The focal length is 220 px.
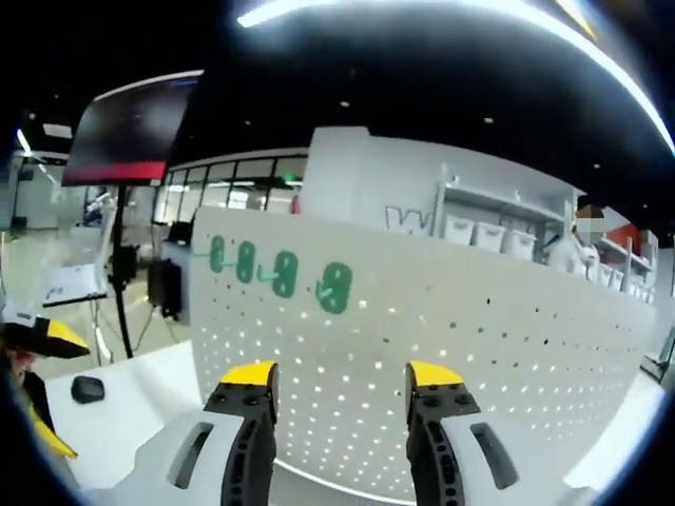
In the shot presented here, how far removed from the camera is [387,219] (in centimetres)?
259.3

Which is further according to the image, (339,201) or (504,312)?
(339,201)

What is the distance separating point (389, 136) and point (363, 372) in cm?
295.9

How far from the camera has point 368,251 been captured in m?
0.179

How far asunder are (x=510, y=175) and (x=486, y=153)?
0.417m

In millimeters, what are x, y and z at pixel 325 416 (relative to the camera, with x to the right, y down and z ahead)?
(-18, 171, 201)

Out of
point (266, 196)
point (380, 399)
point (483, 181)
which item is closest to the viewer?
point (380, 399)

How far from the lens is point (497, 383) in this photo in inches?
5.65

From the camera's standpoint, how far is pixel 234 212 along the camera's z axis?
22.5 centimetres

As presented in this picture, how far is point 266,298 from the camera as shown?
0.215 meters

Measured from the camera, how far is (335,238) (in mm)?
187

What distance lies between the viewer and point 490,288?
0.147 metres

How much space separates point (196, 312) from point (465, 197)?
2337mm

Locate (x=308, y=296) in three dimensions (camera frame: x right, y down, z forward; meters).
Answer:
(-0.030, 0.032, 0.199)

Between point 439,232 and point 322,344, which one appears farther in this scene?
point 439,232

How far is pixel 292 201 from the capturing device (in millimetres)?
2628

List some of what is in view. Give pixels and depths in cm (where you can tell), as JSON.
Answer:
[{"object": "stand", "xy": [117, 235]}, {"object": "green hooks", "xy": [335, 287], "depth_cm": 19.0}, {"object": "table", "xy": [137, 411]}, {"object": "plate", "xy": [506, 348], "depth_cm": 14.2}]

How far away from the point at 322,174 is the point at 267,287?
2.743 m
